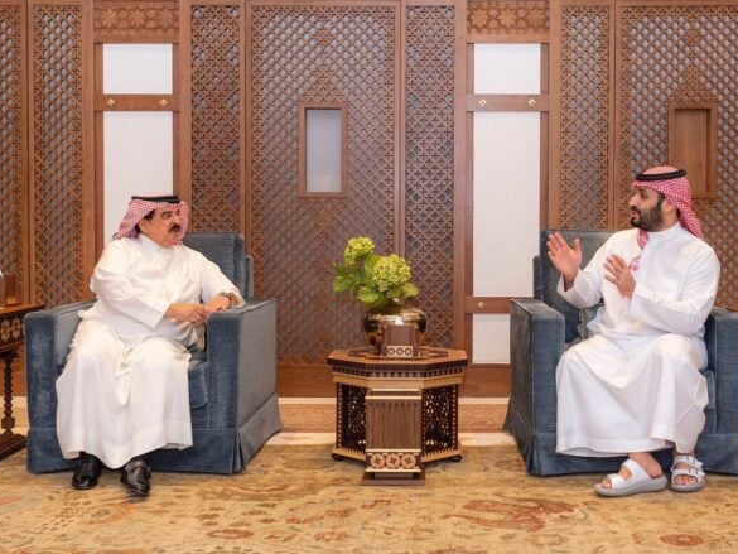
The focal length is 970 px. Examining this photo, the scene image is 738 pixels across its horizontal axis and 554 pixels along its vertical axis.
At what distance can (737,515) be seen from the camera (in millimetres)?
3279

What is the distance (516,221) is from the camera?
571cm

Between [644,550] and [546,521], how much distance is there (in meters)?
0.38

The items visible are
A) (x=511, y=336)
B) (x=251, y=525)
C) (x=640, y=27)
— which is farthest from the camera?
(x=640, y=27)

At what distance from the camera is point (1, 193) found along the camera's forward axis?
580 cm

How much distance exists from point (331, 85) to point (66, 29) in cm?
160

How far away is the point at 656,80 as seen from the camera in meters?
5.61

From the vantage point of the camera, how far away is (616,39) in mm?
5583

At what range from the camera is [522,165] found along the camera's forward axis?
18.6ft

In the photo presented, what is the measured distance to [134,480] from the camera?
357cm

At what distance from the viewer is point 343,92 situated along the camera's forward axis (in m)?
5.70

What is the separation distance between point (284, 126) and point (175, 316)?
2022mm

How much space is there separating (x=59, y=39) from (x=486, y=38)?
8.25 feet

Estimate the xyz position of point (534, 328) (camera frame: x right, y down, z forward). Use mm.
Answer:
(660, 206, 3848)

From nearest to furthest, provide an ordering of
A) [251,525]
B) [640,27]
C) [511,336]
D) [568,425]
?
[251,525]
[568,425]
[511,336]
[640,27]

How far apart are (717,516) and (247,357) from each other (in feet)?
6.35

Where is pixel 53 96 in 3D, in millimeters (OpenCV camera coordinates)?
(-1866, -1068, 5751)

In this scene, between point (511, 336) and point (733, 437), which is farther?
point (511, 336)

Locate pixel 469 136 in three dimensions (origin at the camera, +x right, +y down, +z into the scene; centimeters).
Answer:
(59, -82, 567)

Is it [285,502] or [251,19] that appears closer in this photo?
[285,502]

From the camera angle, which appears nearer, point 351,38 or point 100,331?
point 100,331

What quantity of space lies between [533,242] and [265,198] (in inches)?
63.2

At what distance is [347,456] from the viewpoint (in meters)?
4.07
